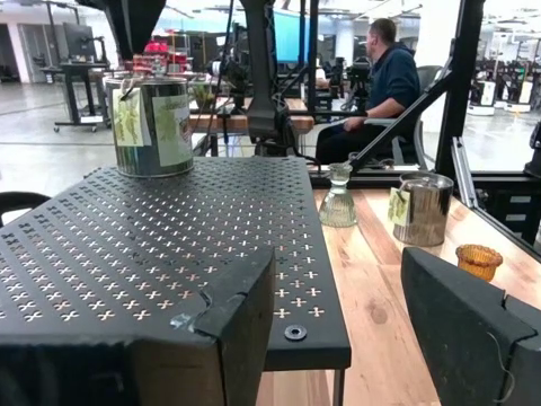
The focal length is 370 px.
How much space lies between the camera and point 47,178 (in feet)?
10.096

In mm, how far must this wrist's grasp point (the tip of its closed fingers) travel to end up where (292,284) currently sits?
79

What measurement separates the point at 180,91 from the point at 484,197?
0.627m

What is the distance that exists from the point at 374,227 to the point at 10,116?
522.9cm

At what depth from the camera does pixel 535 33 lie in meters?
3.384

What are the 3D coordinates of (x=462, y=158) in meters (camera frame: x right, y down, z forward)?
(0.372, -0.087, 0.673)

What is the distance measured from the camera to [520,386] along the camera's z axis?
0.053m

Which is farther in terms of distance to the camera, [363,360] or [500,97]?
[500,97]

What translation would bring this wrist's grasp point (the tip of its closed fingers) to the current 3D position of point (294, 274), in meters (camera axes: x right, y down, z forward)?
(-0.008, 0.017, 0.083)

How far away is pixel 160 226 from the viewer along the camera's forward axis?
257 millimetres

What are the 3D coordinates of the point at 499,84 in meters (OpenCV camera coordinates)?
(2.411, -1.254, 3.604)

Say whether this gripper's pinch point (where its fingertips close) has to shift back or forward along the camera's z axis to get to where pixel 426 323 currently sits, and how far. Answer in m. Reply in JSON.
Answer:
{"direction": "back", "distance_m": 0.022}

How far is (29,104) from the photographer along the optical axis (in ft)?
16.057

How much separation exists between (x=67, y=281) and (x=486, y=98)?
4.386 m

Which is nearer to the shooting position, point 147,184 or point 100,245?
point 100,245

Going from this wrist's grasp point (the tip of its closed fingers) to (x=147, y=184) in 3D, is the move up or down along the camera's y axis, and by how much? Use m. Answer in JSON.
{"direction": "up", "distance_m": 0.037}

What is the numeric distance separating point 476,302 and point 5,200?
818 mm

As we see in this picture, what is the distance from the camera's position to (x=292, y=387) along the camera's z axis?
0.286m

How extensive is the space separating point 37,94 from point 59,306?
5673mm

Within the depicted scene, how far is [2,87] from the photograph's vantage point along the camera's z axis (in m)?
4.877

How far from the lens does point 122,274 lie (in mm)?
201

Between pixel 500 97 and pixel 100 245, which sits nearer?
pixel 100 245

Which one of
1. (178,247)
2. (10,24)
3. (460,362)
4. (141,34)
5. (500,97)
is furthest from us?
(10,24)

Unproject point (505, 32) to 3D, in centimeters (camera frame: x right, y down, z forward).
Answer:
(236.1, -172.2, 343.7)

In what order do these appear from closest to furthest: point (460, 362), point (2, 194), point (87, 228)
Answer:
point (460, 362)
point (87, 228)
point (2, 194)

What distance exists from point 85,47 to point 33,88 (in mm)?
1350

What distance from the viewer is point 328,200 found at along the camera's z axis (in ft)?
1.982
